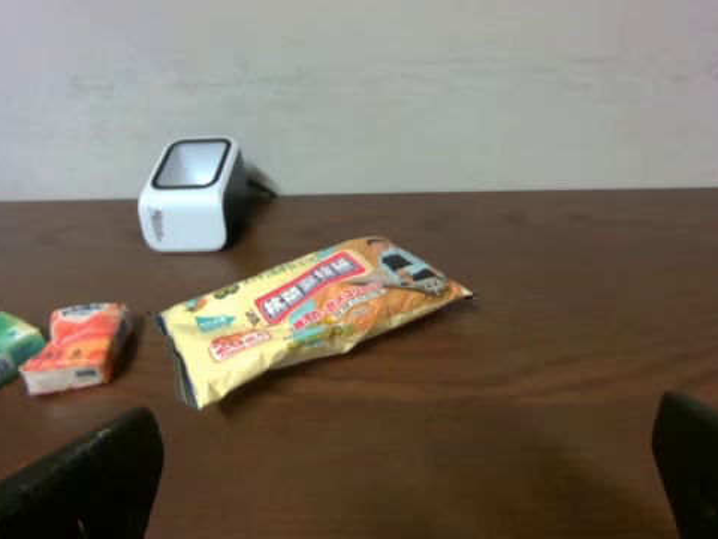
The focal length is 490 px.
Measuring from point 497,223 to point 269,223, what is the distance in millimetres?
259

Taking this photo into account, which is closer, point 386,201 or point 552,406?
point 552,406

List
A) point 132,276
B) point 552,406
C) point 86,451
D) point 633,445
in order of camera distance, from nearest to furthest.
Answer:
point 86,451, point 633,445, point 552,406, point 132,276

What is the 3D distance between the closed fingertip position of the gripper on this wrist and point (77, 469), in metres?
0.05

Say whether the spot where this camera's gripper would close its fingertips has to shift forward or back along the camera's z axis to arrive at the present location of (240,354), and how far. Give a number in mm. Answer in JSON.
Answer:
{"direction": "forward", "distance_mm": 220}

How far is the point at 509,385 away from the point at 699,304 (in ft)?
0.62

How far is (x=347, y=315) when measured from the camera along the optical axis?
0.34 metres

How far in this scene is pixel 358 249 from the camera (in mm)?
404

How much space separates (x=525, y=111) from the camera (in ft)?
1.74

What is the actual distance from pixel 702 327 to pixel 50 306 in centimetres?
55.4

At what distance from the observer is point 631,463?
261 millimetres

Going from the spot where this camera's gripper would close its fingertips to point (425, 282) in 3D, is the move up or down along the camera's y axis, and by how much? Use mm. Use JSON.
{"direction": "up", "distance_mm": 25}

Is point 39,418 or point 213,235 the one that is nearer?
point 39,418

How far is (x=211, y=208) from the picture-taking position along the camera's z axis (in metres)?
0.49

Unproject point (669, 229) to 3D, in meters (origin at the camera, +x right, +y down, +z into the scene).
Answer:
(0.322, -0.041, 0.477)

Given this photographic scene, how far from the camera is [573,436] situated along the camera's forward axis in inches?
11.08

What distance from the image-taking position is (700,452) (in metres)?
0.08

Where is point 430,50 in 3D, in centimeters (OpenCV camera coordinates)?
(7.7, -23.4, 51.0)

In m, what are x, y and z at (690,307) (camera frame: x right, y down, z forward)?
(0.268, 0.031, 0.370)

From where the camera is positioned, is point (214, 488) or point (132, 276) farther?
point (132, 276)

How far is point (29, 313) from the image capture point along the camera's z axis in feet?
1.49

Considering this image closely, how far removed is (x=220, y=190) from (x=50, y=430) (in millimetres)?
255

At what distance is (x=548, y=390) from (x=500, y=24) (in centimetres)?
37.5

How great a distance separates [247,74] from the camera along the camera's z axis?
1.812ft

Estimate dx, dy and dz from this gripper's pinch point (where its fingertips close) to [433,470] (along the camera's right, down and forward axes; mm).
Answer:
(35, 80, 178)

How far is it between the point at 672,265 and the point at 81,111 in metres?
0.67

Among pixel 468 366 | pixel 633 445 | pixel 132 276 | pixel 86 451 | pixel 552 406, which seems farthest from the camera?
pixel 132 276
